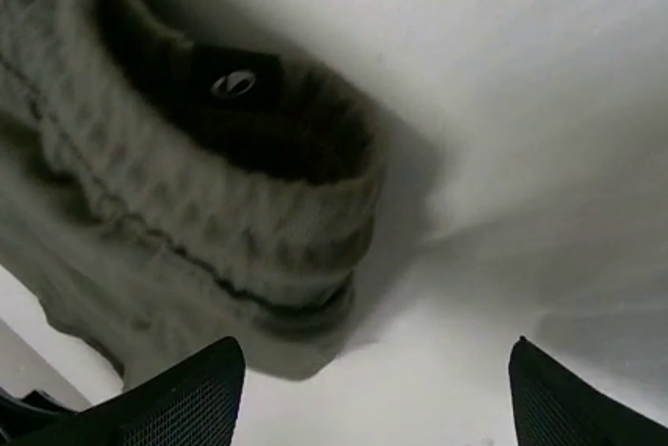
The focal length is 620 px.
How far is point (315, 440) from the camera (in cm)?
32.7
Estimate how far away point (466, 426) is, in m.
0.210
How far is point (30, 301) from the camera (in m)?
0.567
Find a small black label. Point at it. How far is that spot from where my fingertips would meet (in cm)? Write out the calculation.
Where the fingertips would meet: at (374, 347), depth ≈ 14.9 cm
Small black label: at (238, 80), depth ≈ 12.9 cm
Ahead = object depth − fingertip depth = 12.9 − 14.9 = -2.0 cm
Right of the fingertips ≈ -2.8 cm
Down from the fingertips ≈ -5.8 cm
Total distance = √(ahead² + right² + down²) = √((-2.0)² + (-2.8)² + (-5.8)²) = 6.7 cm
